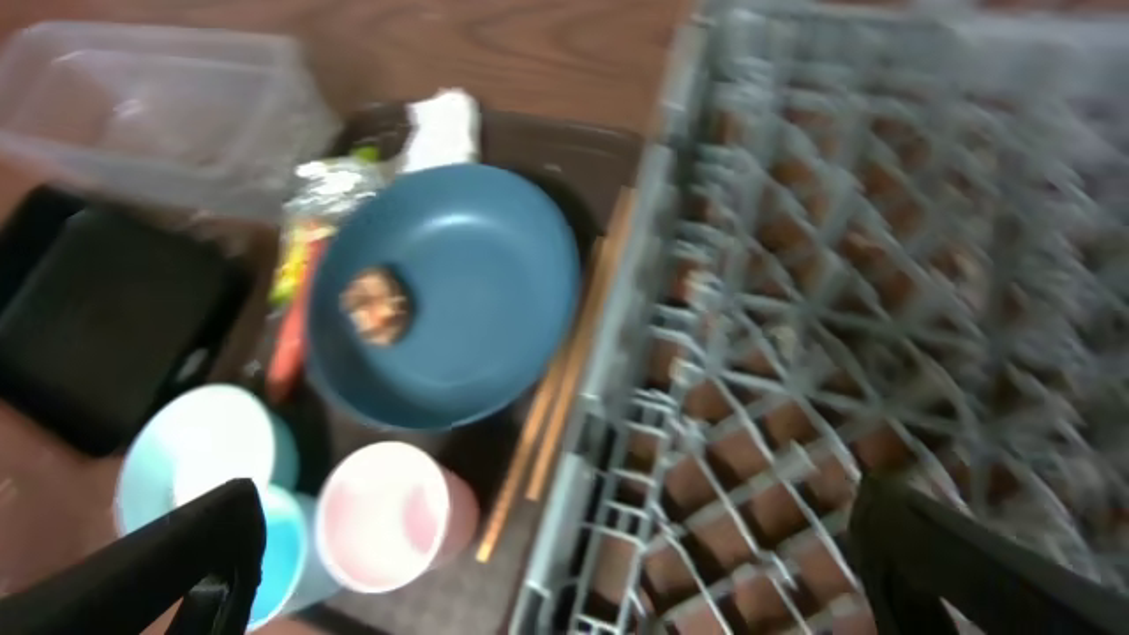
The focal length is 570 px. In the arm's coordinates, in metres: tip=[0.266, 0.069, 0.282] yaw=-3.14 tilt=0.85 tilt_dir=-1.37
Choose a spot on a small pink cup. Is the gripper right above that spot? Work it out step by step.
Small pink cup: at (397, 505)
Spot straight below the gripper: (657, 548)
Offset right in the image ≈ -0.138 m
Offset up in the image ≈ 0.019 m
Image right, in the arm's axes = (cos(yaw), sin(yaw)) = (cos(-3.14), sin(-3.14)) = (-1.000, -0.002)
Image up, in the arm's axes = (-sin(yaw), cos(yaw)) = (0.002, -1.000)
Move = offset right × image right + offset up × image up = -0.138 × (-1.000, -0.002) + 0.019 × (0.002, -1.000) = (0.138, -0.019) m
Target = tip + move = (0.266, 0.069) + (0.138, -0.019) = (0.404, 0.050) m
Distance to move = √(0.138² + (-0.019)²) = 0.139 m
Lined up (within 0.02 m)? 0.139 ≥ 0.02, so no
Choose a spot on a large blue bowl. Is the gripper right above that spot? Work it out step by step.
Large blue bowl: at (468, 231)
Spot straight below the gripper: (657, 548)
Offset right in the image ≈ -0.137 m
Offset up in the image ≈ 0.232 m
Image right, in the arm's axes = (cos(yaw), sin(yaw)) = (cos(-3.14), sin(-3.14)) = (-1.000, -0.002)
Image up, in the arm's axes = (-sin(yaw), cos(yaw)) = (0.002, -1.000)
Move = offset right × image right + offset up × image up = -0.137 × (-1.000, -0.002) + 0.232 × (0.002, -1.000) = (0.137, -0.232) m
Target = tip + move = (0.266, 0.069) + (0.137, -0.232) = (0.403, -0.163) m
Distance to move = √(0.137² + (-0.232)²) = 0.269 m
Lined up (within 0.02 m)? 0.269 ≥ 0.02, so no
